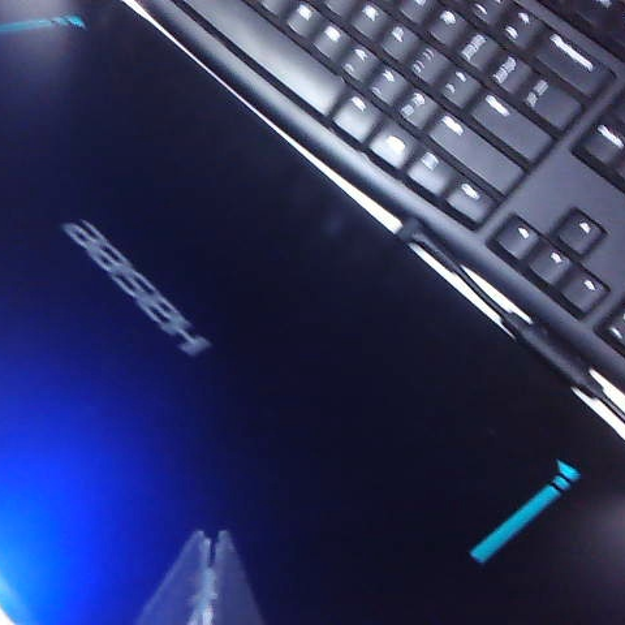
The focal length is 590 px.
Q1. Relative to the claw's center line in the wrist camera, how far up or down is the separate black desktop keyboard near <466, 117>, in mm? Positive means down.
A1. -10

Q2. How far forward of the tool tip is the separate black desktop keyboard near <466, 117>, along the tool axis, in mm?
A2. 236

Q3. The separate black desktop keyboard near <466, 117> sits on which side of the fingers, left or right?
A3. right

